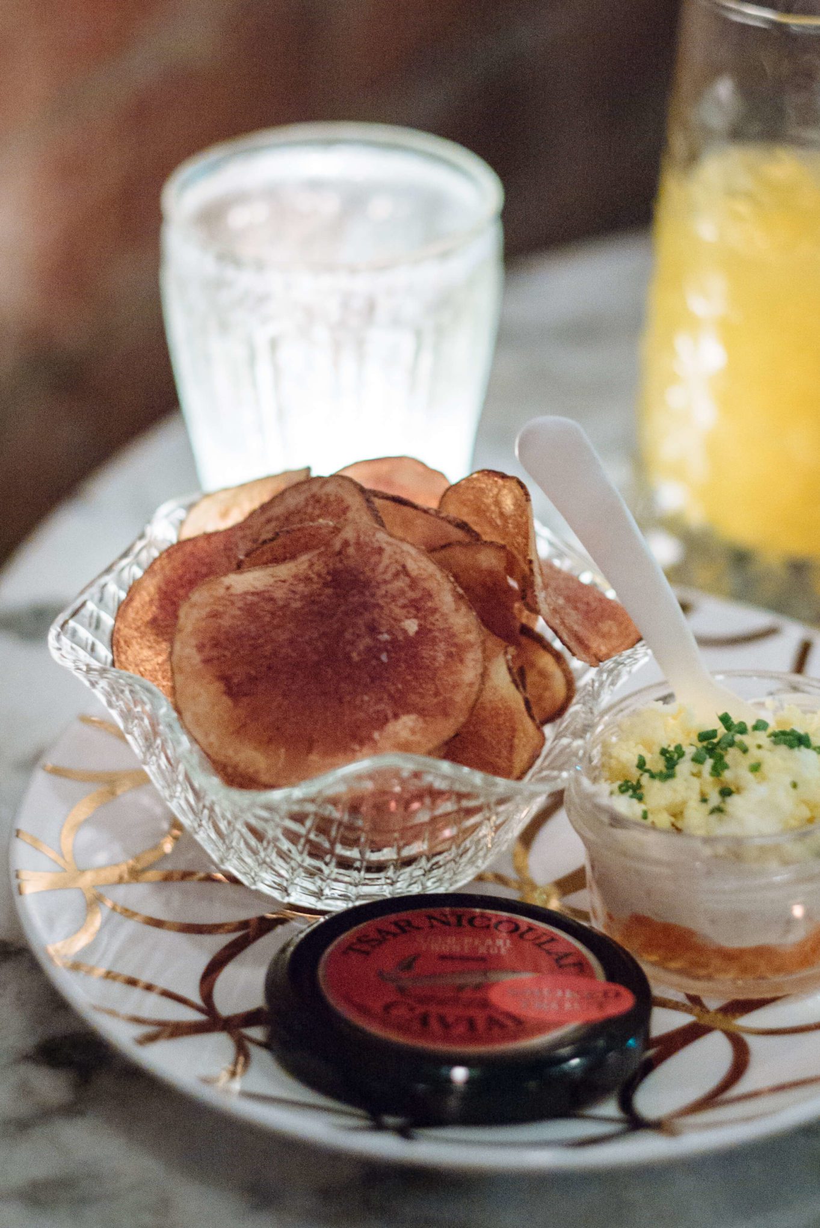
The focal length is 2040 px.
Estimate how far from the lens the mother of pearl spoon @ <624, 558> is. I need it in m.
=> Somewhere near 0.38 meters.
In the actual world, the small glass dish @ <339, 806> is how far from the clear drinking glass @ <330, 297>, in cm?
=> Around 15 centimeters.
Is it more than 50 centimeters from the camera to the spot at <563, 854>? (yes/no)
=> No.
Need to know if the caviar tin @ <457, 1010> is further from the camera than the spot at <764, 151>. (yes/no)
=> No.
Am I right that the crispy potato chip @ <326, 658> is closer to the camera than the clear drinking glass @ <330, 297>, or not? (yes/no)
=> Yes.
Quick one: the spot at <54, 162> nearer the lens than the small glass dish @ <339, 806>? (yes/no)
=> No.
